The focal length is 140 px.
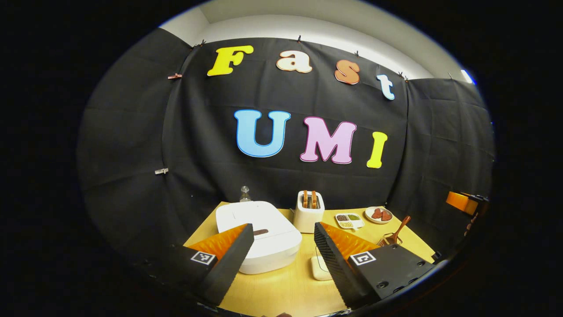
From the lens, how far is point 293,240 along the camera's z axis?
32.8 cm

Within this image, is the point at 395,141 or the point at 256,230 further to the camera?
the point at 395,141

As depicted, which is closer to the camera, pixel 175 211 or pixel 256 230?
pixel 256 230

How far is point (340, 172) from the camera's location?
33.89 inches

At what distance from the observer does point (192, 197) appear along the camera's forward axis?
820mm

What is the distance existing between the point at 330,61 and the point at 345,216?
1.164m

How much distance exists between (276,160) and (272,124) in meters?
0.242

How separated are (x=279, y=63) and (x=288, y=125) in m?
0.493

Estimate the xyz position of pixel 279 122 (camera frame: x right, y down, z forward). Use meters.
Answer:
(-0.012, -0.256, 0.792)

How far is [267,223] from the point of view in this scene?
1.313ft

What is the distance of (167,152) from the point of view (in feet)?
2.287

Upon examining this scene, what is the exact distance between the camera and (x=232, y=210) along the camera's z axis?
46.6cm

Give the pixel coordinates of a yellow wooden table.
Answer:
(282, 291)

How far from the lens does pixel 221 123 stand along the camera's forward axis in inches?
30.50

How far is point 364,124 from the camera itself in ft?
2.609

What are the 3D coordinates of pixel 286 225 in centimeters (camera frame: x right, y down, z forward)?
(1.5, 23.0, 39.7)

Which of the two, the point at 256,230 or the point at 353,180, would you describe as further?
the point at 353,180

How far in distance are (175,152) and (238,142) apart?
1.498 ft
